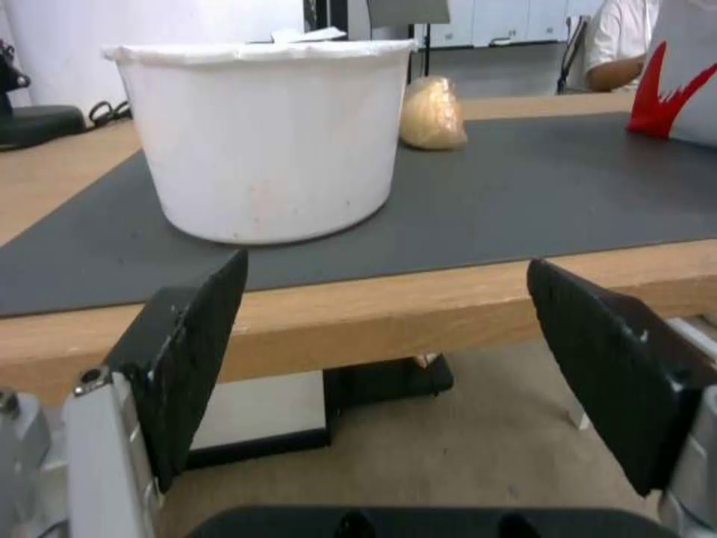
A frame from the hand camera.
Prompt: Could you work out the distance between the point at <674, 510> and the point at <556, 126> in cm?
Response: 56.5 cm

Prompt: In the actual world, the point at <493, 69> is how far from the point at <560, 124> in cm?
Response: 276.4 cm

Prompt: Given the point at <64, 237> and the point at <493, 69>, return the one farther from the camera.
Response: The point at <493, 69>

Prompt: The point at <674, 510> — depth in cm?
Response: 7.2 cm

